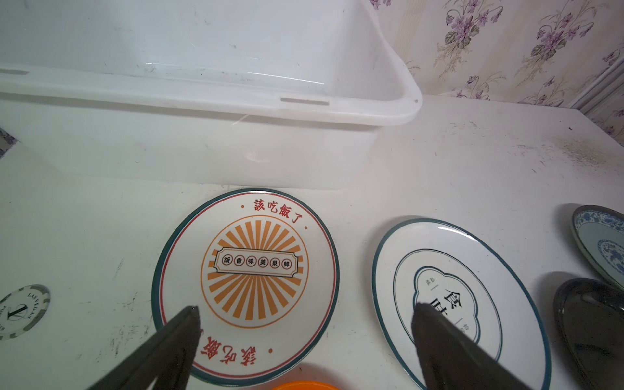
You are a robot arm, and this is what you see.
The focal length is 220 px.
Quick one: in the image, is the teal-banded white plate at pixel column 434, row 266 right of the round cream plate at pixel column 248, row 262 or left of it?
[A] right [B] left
[A]
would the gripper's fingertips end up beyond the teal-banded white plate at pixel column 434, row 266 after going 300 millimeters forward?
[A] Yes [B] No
[A]
